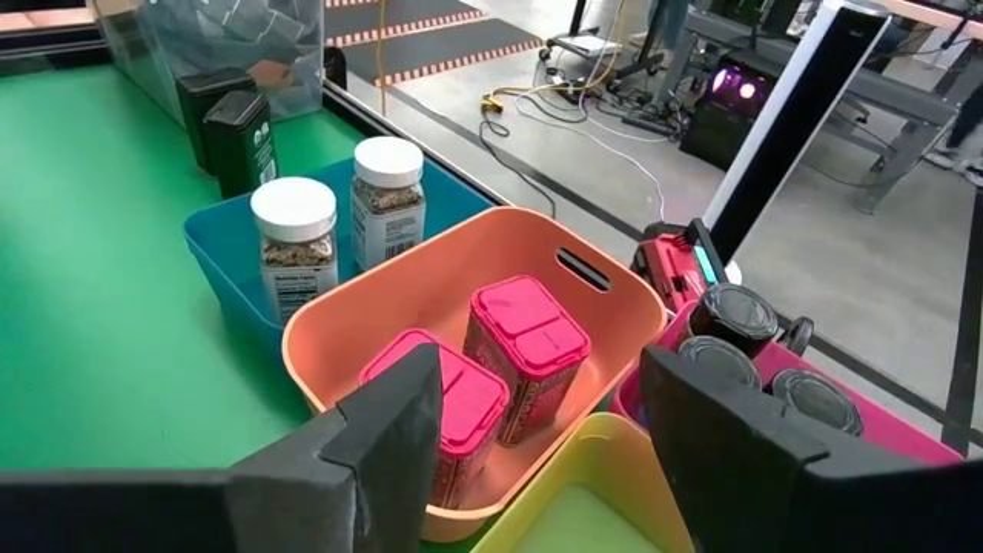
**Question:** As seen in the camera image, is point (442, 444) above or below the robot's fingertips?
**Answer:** below

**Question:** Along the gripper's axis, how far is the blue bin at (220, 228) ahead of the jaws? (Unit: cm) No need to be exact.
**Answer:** 23

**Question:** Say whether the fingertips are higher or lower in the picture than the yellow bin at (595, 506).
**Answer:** higher

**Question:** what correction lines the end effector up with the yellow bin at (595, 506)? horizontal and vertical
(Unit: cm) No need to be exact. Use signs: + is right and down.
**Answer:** 5, 18

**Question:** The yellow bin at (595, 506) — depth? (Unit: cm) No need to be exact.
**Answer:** 30

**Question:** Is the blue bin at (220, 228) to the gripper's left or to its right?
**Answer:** left

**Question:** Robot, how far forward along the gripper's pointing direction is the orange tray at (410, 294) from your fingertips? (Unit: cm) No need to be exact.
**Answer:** 21

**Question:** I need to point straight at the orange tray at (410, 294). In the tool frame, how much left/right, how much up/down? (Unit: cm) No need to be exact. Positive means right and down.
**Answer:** -7, 7

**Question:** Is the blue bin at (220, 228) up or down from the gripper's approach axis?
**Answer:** down

